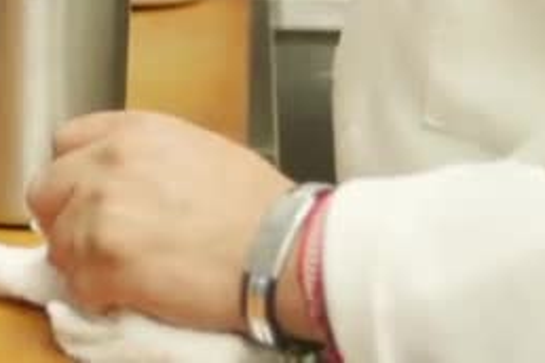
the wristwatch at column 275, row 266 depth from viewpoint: 926 mm
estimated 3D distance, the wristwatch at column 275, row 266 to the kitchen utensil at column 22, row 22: 248 mm
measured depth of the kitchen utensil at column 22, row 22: 1123 mm
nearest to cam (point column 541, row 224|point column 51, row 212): point column 541, row 224
